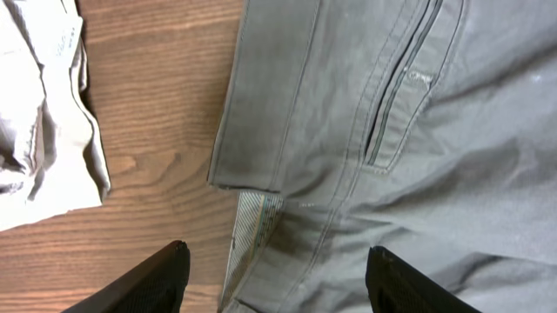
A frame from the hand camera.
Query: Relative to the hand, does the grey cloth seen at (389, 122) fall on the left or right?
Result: right
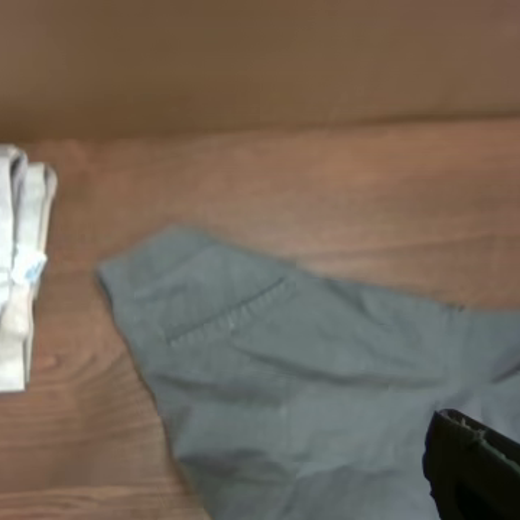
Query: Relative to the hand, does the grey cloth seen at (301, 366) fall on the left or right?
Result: right
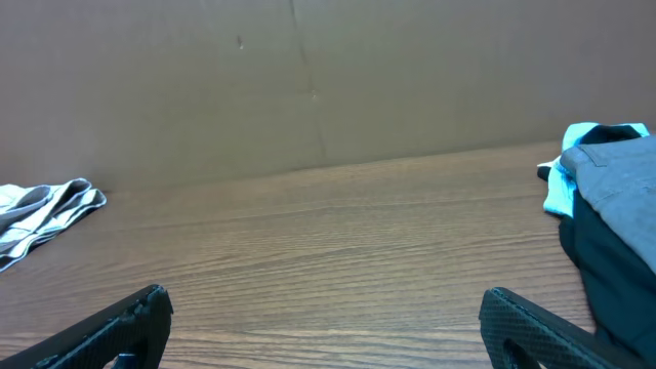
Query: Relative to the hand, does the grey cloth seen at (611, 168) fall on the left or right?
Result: right
